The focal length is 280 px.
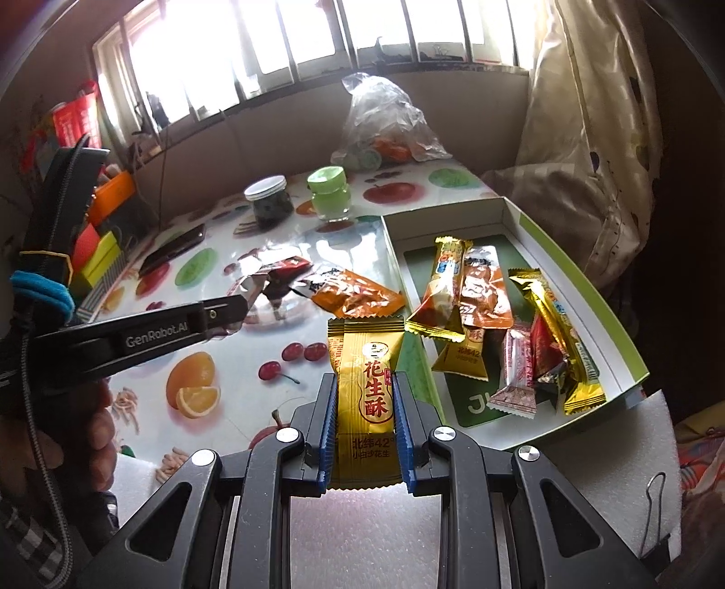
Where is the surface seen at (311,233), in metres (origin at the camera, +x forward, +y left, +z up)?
(0.362, 0.067, 0.101)

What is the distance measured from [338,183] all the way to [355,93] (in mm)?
230

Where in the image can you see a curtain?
[589,135]

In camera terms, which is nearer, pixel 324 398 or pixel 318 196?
pixel 324 398

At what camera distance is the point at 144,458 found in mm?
170

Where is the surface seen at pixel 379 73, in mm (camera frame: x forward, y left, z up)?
(463, -40, 531)

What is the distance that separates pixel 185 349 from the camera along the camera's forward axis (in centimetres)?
25.4

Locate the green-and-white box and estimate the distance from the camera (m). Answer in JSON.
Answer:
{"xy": [585, 280], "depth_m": 0.168}

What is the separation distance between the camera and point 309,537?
4.72 inches

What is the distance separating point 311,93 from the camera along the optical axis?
0.490 meters

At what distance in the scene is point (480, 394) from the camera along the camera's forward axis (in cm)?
16.7

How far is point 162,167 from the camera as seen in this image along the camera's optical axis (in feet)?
1.769

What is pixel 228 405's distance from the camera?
0.201m

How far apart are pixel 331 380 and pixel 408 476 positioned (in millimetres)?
54

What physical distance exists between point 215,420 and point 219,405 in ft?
0.047

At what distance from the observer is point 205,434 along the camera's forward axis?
0.184 meters

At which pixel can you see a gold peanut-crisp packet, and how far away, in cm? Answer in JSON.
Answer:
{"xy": [365, 372], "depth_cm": 11.5}

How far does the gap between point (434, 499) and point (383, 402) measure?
0.081 meters

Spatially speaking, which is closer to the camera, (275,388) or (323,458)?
(323,458)

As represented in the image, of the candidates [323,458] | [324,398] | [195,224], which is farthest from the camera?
[195,224]
